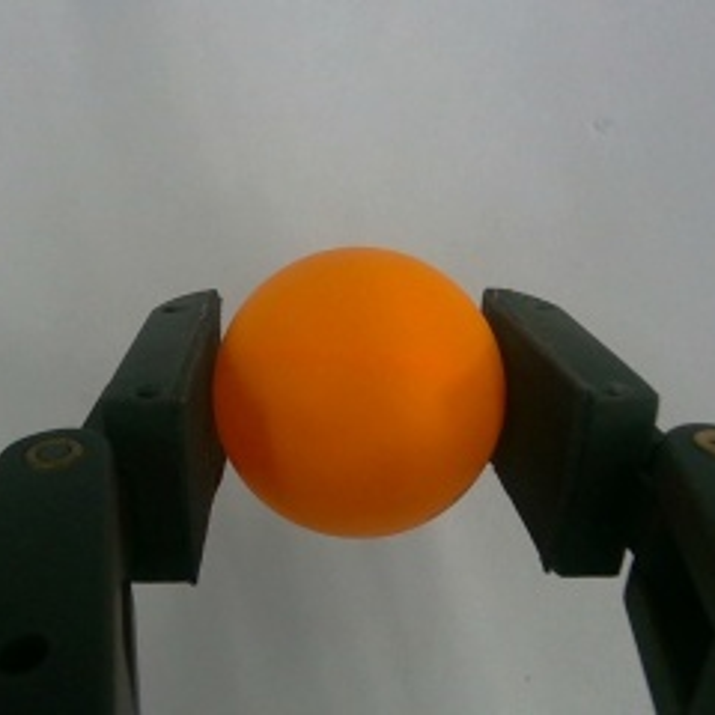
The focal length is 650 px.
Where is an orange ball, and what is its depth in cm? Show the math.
Pixel: (356, 367)
Edge pixels: (215, 391), (501, 391)
Span in the image = 501 − 215 = 286 px
Actual span ≈ 4.2 cm
Depth = focal length × actual span / span in the image = 650 × 4.2 / 286 = 9.5 cm
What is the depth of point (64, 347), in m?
0.161
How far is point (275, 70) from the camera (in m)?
0.158
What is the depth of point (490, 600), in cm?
15.9
